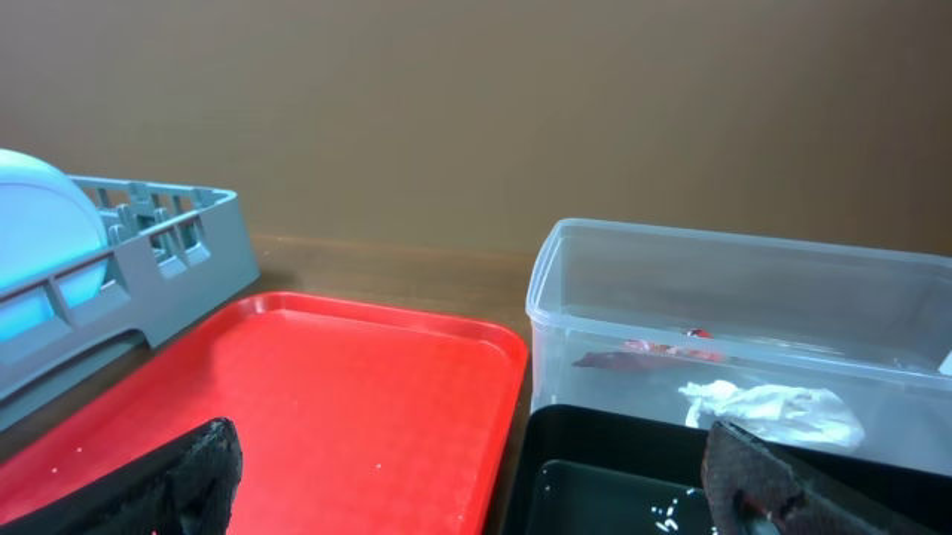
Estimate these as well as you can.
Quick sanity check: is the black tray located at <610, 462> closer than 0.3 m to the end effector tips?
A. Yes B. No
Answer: A. Yes
